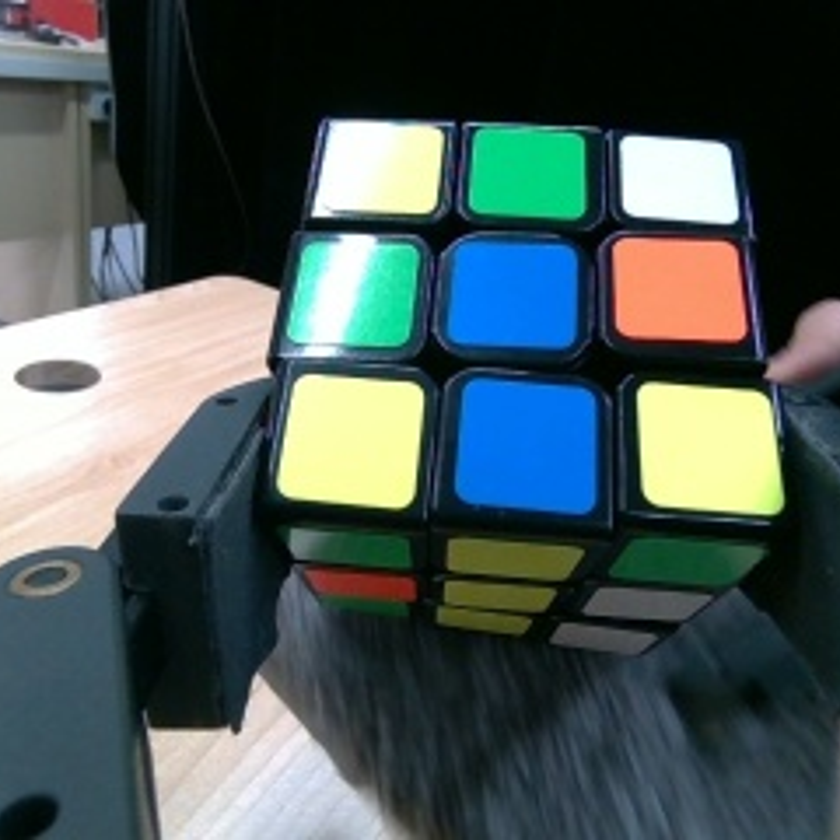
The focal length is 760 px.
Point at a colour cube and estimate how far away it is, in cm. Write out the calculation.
Pixel: (526, 488)
Endpoints: (273, 372), (776, 399)
Apparent size = √((776 − 273)² + (399 − 372)²) = 504 px
Real size ≈ 5.9 cm
Distance from the camera = focal length × real size / apparent size = 760 × 5.9 / 504 = 8.9 cm
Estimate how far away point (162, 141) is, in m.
1.445
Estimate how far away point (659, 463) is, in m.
0.084
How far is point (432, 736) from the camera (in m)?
0.145
